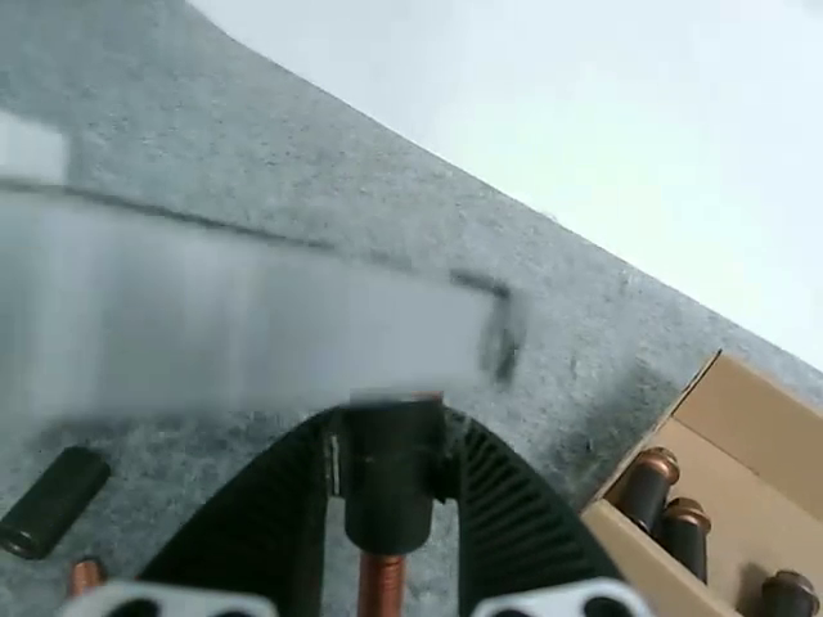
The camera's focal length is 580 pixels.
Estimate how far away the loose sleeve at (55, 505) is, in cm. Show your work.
Actual span ≈ 1.8 cm
Opposite edges: (32, 485), (74, 521)
Apparent span = √((74 - 32)² + (521 - 485)²) = 55 px
Depth = focal length · actual span / apparent span = 580 · 1.8 / 55 = 19.0 cm
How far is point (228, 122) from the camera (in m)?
0.454
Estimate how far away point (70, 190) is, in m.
0.333
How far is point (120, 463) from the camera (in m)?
0.215
